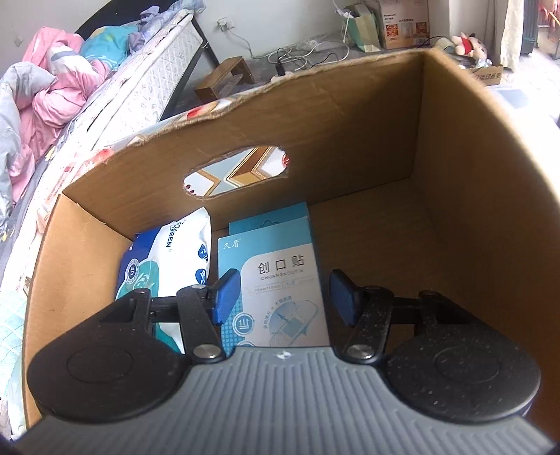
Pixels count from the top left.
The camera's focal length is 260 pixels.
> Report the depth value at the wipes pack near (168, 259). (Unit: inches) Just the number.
6.4
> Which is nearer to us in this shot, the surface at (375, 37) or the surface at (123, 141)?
surface at (123, 141)
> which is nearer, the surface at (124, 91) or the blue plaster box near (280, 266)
blue plaster box near (280, 266)
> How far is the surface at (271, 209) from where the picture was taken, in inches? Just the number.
8.2
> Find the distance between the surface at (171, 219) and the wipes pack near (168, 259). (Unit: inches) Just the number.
2.1
